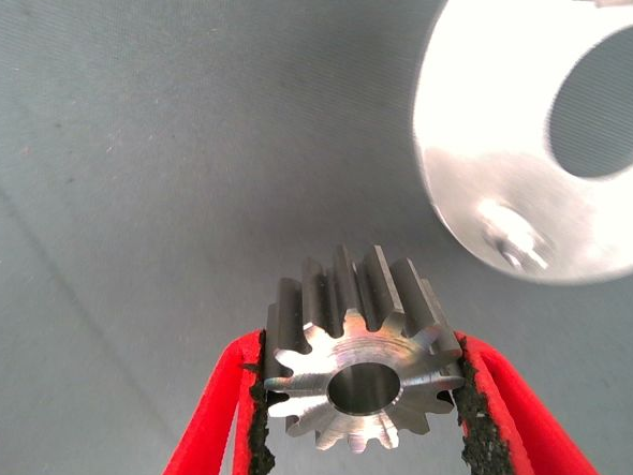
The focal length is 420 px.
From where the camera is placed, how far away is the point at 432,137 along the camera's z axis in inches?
5.77

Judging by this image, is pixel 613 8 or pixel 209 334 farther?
pixel 209 334

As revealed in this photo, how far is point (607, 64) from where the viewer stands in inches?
5.75

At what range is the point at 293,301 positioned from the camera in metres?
0.09

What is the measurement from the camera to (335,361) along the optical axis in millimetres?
81

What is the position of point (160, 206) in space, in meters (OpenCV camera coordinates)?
(-0.059, -0.012, 0.160)

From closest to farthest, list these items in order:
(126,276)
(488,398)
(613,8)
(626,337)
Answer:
(488,398) → (613,8) → (126,276) → (626,337)

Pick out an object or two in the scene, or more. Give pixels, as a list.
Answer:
- smaller gear (362, 366)

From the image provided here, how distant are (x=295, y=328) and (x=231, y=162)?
0.288 feet

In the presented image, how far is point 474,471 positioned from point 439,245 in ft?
0.35

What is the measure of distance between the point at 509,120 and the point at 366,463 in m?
0.19

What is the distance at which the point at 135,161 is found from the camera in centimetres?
15.2

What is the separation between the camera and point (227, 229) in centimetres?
16.5

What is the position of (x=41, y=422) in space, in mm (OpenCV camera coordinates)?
(-136, 91, 203)

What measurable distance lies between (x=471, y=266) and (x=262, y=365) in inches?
4.82

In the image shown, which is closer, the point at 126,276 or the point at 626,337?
the point at 126,276

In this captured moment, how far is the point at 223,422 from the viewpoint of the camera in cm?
7.1

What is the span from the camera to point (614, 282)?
0.607ft
